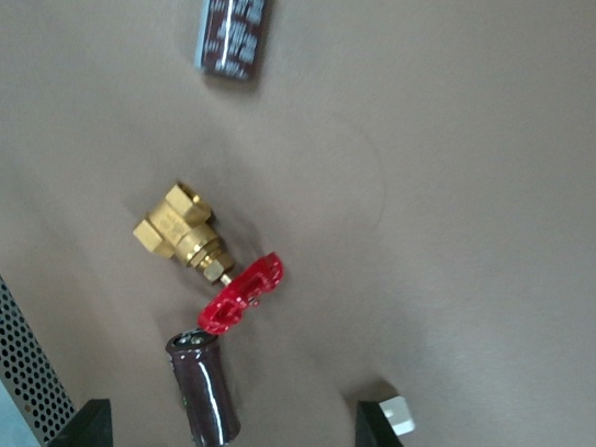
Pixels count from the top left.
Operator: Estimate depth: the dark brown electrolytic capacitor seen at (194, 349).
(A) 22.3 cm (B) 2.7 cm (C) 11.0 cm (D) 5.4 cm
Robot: A
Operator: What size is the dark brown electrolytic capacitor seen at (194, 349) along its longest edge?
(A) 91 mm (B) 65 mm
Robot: B
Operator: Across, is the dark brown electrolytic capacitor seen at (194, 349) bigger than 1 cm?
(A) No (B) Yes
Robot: B
